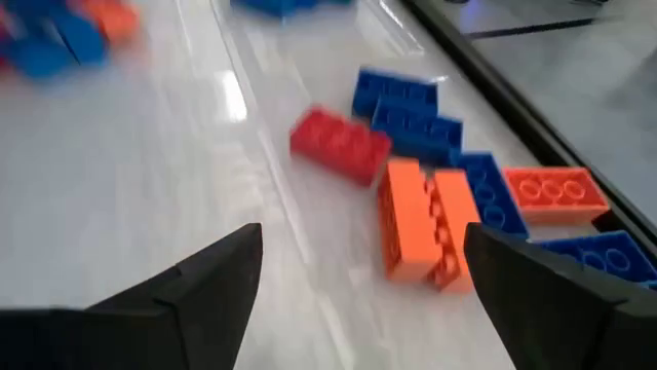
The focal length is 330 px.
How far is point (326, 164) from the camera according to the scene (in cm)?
22.8

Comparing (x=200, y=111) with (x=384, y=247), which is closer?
(x=384, y=247)

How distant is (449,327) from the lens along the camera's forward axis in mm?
180

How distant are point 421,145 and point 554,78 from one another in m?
2.20

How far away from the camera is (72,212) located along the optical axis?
0.19 meters

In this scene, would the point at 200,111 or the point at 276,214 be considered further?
the point at 200,111

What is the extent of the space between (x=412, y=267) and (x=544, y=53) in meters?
2.48

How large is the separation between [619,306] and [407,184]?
136 millimetres

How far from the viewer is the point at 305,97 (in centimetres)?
27.4

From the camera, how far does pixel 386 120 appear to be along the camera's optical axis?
0.24 metres

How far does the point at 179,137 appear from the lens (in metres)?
0.23

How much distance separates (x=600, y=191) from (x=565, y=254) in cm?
5.9

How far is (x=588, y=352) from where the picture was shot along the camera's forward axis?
0.06 metres

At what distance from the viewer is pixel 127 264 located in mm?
180

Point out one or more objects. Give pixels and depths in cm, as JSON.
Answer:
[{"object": "red block", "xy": [341, 146], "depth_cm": 21.8}, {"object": "orange block", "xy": [421, 222], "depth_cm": 17.7}]

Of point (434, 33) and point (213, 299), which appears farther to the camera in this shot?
point (434, 33)

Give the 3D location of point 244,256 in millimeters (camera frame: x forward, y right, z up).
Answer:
(90, -22, -20)

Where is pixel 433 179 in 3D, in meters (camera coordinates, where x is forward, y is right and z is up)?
(0.200, 0.064, 0.003)
